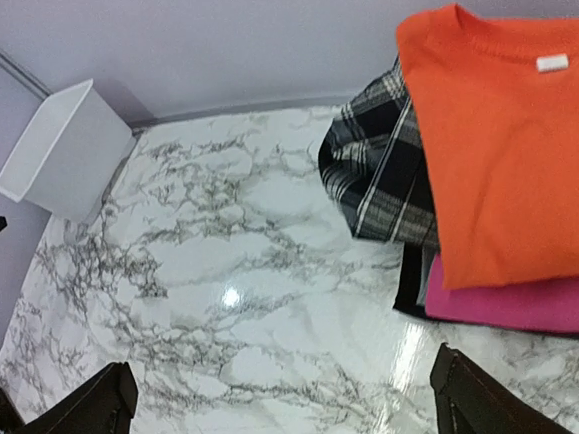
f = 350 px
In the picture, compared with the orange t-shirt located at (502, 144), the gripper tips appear lower.
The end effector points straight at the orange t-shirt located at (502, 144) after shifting 15 centimetres to the right and 5 centimetres up.
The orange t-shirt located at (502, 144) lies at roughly 19 centimetres from the camera.
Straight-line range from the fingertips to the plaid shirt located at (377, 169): 19 centimetres.
